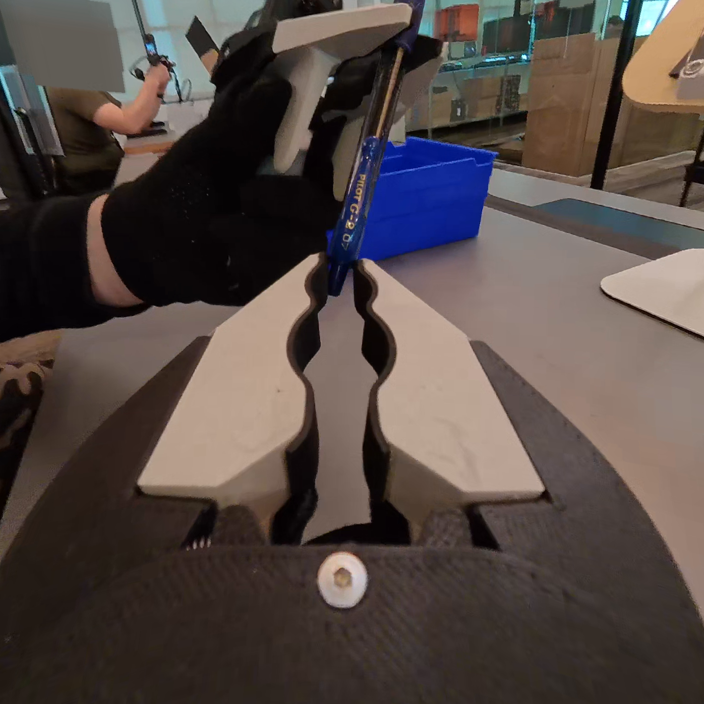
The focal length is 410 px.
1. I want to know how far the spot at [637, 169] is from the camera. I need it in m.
3.08 meters from the camera.
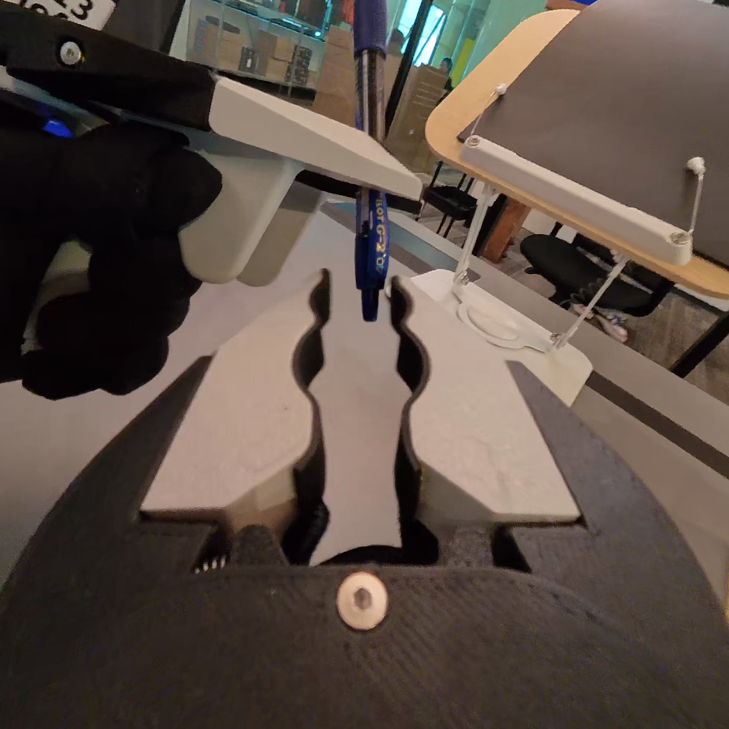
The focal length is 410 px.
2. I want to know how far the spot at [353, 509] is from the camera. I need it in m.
0.25 meters from the camera.
